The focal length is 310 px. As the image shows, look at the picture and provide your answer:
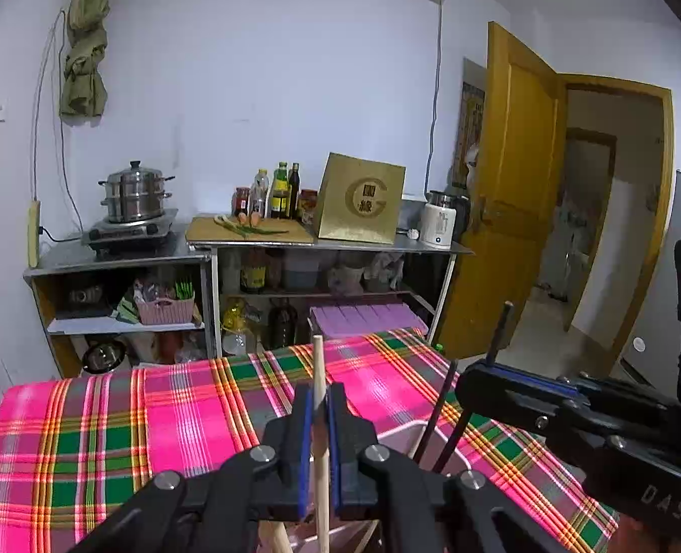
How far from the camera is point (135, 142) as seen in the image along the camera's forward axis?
1.074 metres

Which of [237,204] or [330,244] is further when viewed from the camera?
[237,204]

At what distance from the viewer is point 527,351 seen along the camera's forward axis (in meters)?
2.027

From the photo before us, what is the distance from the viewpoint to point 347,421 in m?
0.090

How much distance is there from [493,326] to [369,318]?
928 mm

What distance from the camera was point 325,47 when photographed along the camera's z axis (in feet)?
3.965

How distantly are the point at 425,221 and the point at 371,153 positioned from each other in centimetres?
49.0

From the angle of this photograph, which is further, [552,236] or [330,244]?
[552,236]

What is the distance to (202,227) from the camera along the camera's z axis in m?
1.052

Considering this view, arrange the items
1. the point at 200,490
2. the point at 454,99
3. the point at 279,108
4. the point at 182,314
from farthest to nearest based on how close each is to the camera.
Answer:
the point at 454,99 → the point at 279,108 → the point at 182,314 → the point at 200,490

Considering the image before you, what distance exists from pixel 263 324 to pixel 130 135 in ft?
3.784

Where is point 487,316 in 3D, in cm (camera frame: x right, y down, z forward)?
(89.9, 22.2, 173.0)

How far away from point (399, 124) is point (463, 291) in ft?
3.074

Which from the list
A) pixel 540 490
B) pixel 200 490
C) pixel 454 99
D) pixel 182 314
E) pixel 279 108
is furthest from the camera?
pixel 454 99

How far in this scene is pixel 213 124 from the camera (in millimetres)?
1189

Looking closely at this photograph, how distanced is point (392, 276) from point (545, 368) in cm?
140.7

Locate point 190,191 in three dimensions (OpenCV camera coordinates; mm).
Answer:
(-671, -405, 1262)

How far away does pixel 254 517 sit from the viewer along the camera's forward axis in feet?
0.182

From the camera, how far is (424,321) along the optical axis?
1549 millimetres

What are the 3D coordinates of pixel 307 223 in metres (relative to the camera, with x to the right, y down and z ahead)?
(-0.142, -0.229, 1.323)

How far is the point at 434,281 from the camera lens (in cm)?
151.2

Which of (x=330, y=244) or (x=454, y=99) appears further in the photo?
(x=454, y=99)

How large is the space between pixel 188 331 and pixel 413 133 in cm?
148.8
